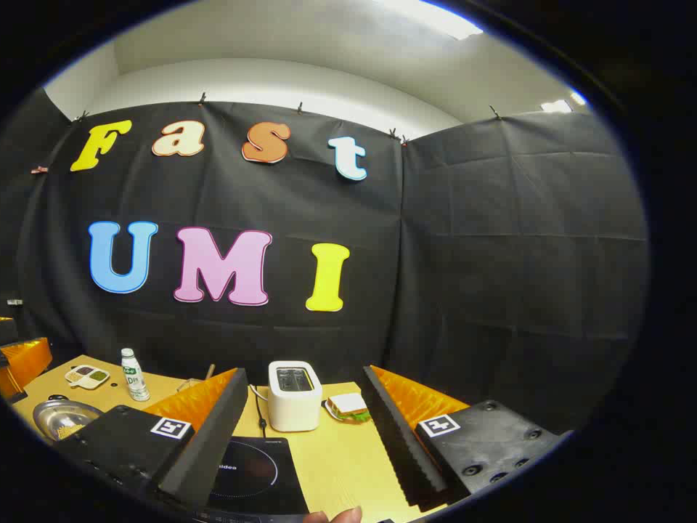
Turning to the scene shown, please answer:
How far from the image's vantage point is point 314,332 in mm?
939

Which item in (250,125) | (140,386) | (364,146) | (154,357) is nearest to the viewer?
(140,386)

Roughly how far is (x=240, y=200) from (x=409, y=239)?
829 millimetres

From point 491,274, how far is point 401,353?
57.6cm

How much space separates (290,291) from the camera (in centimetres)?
90.3

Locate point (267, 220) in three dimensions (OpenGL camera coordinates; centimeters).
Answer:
(-32.1, 19.1, -88.6)

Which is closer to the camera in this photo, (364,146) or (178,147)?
(178,147)

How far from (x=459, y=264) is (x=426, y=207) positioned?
0.385 m

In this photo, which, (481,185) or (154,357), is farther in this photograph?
(481,185)

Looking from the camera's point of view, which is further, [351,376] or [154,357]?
[351,376]

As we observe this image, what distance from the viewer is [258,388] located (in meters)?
0.648

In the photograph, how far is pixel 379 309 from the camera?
1103 millimetres

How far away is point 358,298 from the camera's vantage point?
41.26 inches

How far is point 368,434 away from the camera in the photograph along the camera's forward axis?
435 millimetres

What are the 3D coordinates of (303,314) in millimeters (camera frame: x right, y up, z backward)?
(-181, -249, -920)

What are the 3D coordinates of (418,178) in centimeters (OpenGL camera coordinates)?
(40.9, 51.9, -119.3)

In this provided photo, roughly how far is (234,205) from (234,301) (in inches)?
16.91

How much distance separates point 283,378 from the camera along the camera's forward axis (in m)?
0.489

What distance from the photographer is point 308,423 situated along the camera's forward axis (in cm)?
42.7

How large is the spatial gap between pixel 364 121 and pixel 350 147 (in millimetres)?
403

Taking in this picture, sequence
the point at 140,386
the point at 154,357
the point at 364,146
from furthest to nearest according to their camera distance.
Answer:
the point at 364,146 → the point at 154,357 → the point at 140,386

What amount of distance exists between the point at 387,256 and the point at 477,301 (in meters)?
0.509

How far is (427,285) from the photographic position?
3.354 ft
